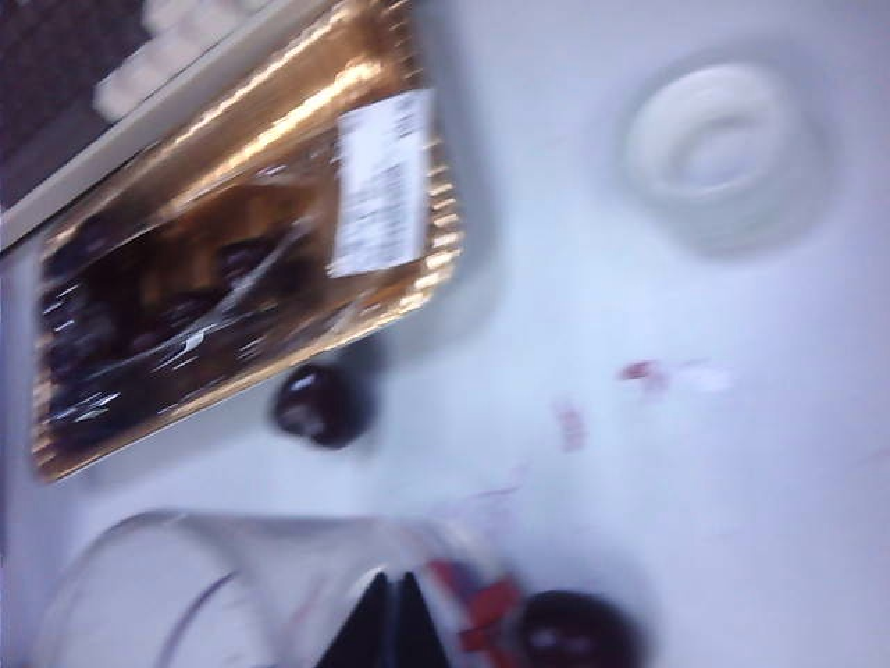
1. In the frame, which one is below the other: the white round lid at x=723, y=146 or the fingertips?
The fingertips.
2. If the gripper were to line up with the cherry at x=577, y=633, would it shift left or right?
Right.
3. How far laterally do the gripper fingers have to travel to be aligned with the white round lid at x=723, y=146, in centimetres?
7.8 cm right.
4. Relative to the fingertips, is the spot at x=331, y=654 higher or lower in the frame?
Lower.
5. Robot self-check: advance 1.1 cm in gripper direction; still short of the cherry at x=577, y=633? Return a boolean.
True
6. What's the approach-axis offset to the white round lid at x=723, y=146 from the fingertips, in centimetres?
About 10.9 cm.
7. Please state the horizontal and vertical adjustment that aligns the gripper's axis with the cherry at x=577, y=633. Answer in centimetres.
3.6 cm right and 5.0 cm down.
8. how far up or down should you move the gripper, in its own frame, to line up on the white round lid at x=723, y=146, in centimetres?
3.5 cm up.
